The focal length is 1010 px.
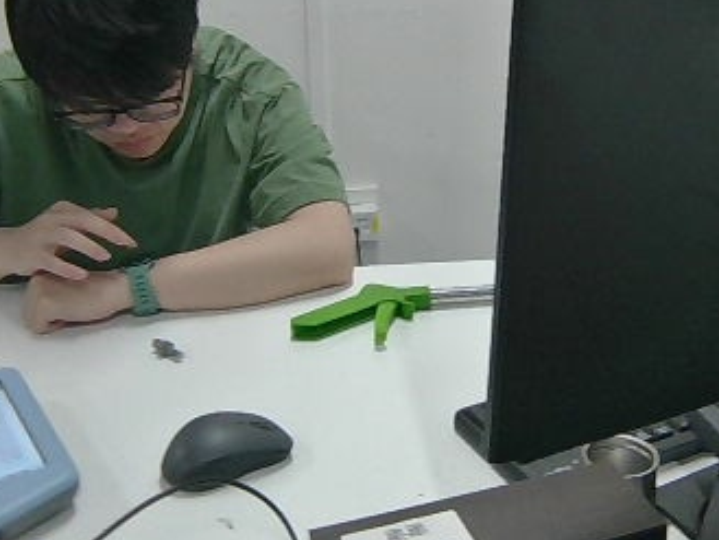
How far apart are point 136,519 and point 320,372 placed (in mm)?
252

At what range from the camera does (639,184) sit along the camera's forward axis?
0.574 m

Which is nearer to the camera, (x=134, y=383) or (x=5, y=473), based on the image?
(x=5, y=473)

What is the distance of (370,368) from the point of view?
1.017 meters

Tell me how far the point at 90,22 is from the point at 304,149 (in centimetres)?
31.1

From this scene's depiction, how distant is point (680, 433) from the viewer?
853 millimetres

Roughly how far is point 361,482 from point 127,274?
41.0 cm

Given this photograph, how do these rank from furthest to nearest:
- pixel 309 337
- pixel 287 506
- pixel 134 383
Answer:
pixel 309 337
pixel 134 383
pixel 287 506

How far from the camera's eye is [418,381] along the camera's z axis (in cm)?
99.1

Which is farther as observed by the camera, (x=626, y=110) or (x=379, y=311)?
(x=379, y=311)

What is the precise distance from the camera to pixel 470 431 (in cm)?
88.9

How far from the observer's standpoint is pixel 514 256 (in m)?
0.564

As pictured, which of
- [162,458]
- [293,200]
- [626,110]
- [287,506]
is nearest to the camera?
[626,110]

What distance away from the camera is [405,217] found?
2539 millimetres

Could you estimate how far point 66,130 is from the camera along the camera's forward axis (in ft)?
4.003

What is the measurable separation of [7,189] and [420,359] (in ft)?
1.840

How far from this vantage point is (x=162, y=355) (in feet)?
3.466

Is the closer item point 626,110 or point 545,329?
point 626,110

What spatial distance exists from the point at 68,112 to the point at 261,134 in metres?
0.251

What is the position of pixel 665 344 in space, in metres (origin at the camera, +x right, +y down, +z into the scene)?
(0.196, 0.048, 0.641)

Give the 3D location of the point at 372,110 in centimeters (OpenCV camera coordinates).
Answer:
(3.1, -38.4, 241.8)

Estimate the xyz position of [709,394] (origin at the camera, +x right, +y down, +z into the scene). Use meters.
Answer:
(0.239, 0.086, 0.683)

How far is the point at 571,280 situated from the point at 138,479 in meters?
0.442
